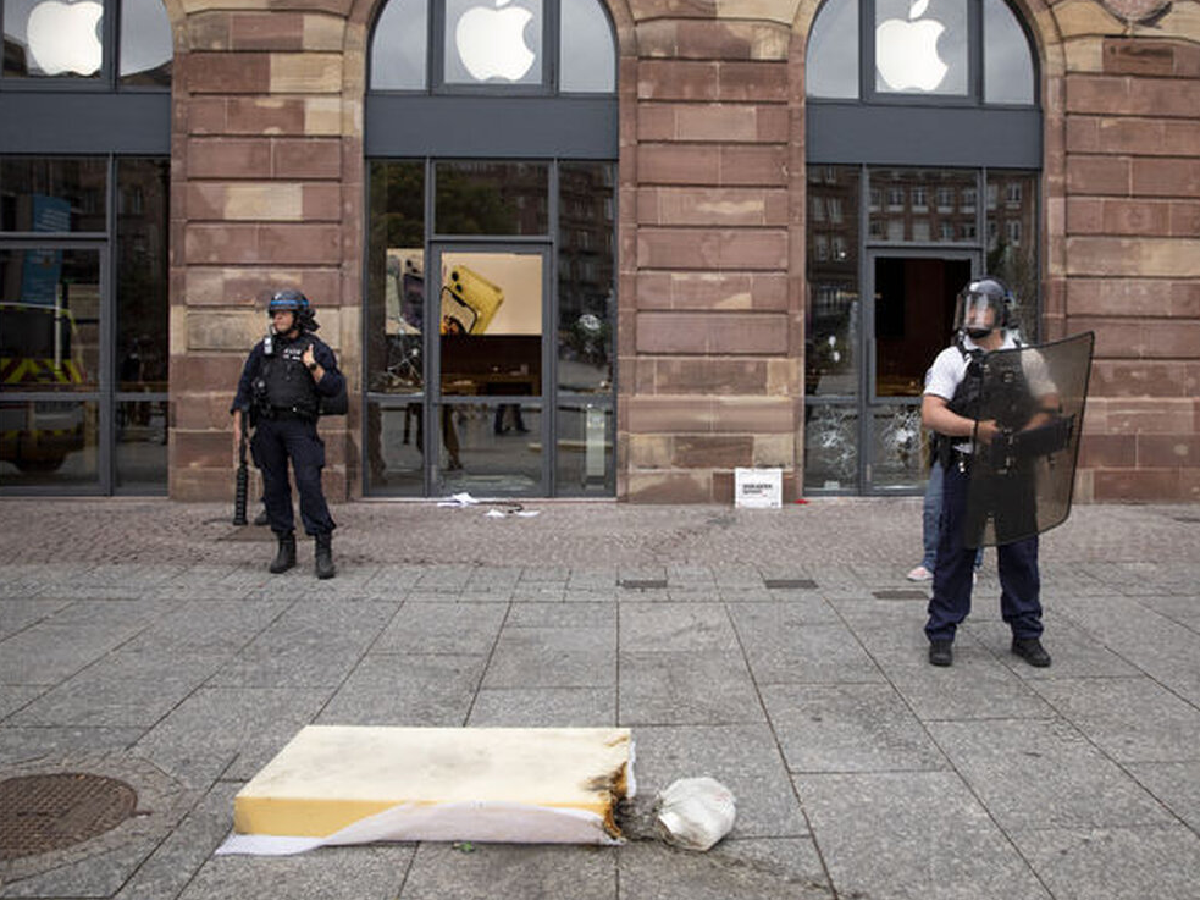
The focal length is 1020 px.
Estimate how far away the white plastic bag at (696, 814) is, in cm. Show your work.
Opposite edges: (655, 814), (737, 814)
Actual span ≈ 28.0 cm
Span in pixels = 737 - 655 = 82 px
Depth = focal length · actual span / span in pixels = 1020 · 28.0 / 82 = 348.3 cm
